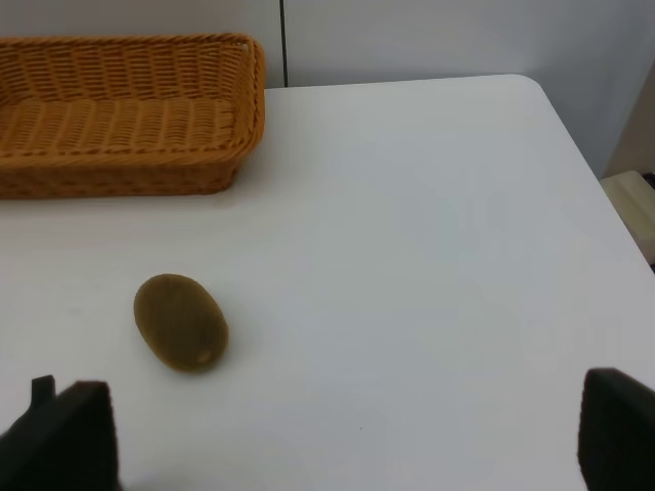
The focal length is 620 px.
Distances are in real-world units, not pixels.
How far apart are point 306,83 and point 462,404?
417 millimetres

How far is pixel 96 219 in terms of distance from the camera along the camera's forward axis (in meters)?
0.53

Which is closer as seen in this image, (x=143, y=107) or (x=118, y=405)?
(x=118, y=405)

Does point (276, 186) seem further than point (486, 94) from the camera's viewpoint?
No

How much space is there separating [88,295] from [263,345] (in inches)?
5.51

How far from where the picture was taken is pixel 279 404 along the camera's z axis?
0.41m

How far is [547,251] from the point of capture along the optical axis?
0.52 m

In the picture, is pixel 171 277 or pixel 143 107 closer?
pixel 171 277

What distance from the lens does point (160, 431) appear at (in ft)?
1.30

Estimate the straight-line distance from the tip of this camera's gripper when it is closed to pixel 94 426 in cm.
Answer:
4.5

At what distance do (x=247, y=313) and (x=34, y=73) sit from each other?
35.3 centimetres

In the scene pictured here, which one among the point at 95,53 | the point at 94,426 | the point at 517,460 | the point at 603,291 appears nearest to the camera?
the point at 94,426

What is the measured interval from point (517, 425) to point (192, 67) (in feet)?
1.48

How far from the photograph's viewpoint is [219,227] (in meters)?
0.52

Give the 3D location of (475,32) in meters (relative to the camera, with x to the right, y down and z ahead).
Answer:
(0.154, -0.228, 0.664)

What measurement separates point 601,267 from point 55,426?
18.97 inches

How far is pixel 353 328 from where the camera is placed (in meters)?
0.46

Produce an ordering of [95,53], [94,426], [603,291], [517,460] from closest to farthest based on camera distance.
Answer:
[94,426]
[517,460]
[603,291]
[95,53]

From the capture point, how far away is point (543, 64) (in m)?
0.70

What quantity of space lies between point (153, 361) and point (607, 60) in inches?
23.02

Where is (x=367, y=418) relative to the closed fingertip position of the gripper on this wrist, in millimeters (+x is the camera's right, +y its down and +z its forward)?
(22, 81, 286)

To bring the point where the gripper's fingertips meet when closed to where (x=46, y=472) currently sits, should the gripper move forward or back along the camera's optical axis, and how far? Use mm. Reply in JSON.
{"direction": "back", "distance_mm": 26}

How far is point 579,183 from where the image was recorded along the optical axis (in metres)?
0.58

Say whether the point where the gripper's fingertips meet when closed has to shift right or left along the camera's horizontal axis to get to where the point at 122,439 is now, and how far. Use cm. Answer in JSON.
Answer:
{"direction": "left", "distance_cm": 13.2}

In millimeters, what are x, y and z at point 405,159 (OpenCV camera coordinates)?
(73, -85, 595)

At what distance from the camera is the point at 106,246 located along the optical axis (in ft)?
1.65

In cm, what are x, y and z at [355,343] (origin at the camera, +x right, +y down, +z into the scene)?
(1.9, 6.9, 44.7)
